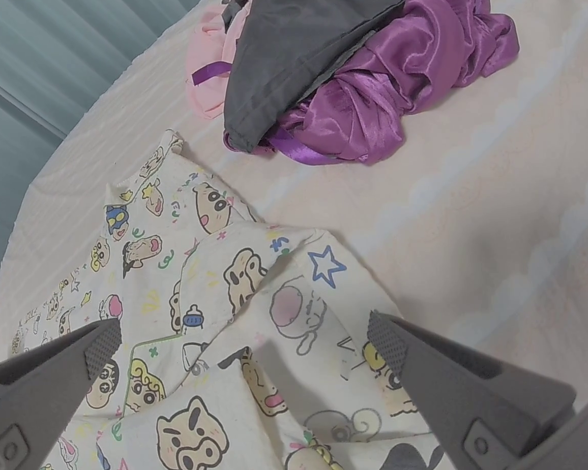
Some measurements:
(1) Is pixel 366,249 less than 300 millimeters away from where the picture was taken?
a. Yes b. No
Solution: a. Yes
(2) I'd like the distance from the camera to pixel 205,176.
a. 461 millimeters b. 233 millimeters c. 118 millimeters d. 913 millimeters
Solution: b. 233 millimeters
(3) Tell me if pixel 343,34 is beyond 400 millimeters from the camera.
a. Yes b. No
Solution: b. No
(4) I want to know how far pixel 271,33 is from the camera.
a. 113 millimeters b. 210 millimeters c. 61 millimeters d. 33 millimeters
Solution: b. 210 millimeters
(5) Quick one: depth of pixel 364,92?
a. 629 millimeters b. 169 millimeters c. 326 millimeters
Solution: b. 169 millimeters
